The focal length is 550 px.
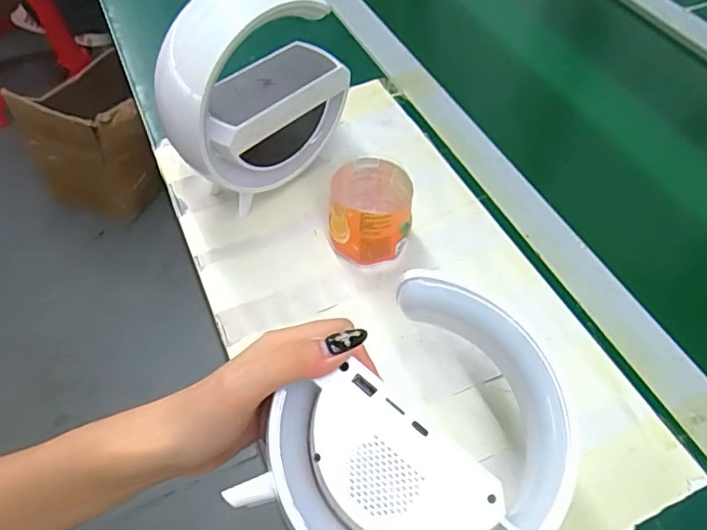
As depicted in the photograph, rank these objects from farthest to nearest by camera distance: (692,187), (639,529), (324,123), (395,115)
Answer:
(692,187)
(395,115)
(324,123)
(639,529)

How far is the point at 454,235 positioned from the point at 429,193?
1.89 inches

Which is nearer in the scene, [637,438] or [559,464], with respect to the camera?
[559,464]

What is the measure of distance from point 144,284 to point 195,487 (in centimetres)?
50.8

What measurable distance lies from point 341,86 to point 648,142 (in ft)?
7.069

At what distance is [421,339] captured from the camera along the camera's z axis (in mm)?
386

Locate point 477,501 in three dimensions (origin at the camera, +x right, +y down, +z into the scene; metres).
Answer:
(0.056, 0.106, 0.246)

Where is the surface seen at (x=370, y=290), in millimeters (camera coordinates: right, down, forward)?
(13, 19, 407)

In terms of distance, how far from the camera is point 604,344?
38.4cm

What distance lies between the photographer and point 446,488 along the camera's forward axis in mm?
249

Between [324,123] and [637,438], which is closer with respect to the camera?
[637,438]

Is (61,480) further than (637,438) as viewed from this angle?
No

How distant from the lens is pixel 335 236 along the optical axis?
0.407 metres

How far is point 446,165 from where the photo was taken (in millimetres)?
489

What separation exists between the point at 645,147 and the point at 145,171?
193.6 centimetres

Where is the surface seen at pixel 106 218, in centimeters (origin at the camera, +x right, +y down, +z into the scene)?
(-63.0, -11.9, 139.2)

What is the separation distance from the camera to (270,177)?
17.36 inches

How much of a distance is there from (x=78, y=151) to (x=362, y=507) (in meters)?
1.277

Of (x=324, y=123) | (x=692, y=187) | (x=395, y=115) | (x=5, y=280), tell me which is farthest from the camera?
(x=692, y=187)

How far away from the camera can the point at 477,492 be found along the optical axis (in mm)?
248

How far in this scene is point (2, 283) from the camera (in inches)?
54.15

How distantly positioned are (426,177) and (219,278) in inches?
7.78

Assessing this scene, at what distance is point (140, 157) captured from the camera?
1.238 metres
